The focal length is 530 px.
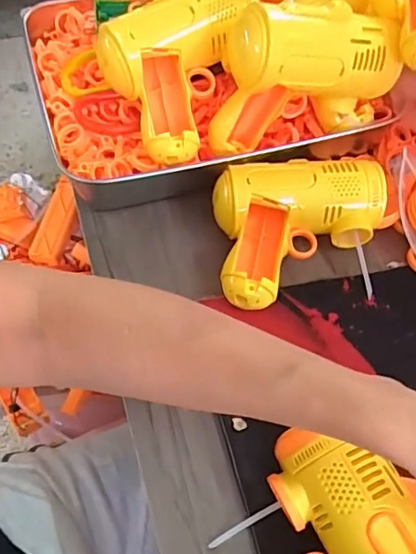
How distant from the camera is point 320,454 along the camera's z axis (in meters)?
0.295

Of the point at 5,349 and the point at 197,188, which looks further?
the point at 197,188

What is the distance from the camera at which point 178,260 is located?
1.436 ft

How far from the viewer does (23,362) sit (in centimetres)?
27.6

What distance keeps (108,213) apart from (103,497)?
0.247 m

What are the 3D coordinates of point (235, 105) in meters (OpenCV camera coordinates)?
(0.021, -0.131, 0.413)

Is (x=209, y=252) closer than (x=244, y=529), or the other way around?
(x=244, y=529)

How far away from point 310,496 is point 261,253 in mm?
188

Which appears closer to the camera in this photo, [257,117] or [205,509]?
[205,509]

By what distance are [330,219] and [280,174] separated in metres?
0.052

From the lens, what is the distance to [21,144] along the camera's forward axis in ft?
4.663

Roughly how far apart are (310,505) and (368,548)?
0.037 m

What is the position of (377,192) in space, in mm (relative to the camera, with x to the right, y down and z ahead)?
(133, -66, 418)

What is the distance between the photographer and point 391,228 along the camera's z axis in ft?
1.463

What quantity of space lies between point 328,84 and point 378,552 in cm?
31.9

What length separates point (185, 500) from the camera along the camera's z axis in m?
0.326

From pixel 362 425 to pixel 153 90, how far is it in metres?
0.306

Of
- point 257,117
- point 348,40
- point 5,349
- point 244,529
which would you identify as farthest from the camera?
point 257,117

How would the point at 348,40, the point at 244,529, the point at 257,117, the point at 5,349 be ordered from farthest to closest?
the point at 257,117 > the point at 348,40 > the point at 244,529 > the point at 5,349

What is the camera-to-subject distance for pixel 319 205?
1.355 ft

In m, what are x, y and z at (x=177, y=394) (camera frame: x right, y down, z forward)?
(-0.017, 0.065, 0.285)

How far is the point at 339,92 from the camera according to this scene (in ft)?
1.379

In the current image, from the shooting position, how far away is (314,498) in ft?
0.961
